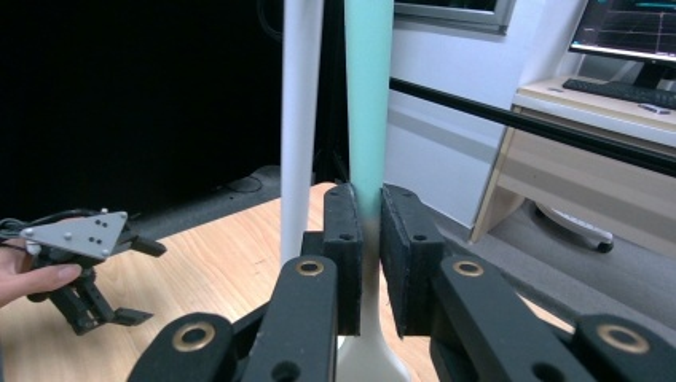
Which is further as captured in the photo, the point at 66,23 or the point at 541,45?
the point at 541,45

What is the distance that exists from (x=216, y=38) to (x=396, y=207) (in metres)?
1.542

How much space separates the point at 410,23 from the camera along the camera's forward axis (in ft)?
5.054

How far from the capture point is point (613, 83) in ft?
4.620

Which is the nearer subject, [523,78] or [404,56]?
[523,78]

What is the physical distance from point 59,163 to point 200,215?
0.573m

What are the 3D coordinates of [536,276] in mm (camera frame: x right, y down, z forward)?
(857, 369, 1482)

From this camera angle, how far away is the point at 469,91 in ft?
4.699

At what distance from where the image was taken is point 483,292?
0.062 metres

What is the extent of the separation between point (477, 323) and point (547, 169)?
4.941ft

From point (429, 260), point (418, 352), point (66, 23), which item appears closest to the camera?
point (429, 260)

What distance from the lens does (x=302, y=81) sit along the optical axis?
181 mm

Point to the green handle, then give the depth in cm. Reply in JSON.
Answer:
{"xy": [367, 96], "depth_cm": 8.6}

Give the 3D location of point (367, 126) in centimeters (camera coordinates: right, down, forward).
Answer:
(0.8, -1.7, 8.9)

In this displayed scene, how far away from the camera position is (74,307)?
35.4 centimetres

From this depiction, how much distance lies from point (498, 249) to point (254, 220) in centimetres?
135.2

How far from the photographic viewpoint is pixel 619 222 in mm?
1214

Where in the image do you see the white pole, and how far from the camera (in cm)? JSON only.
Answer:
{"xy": [300, 120], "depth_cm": 19.2}

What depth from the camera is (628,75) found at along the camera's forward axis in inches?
62.84
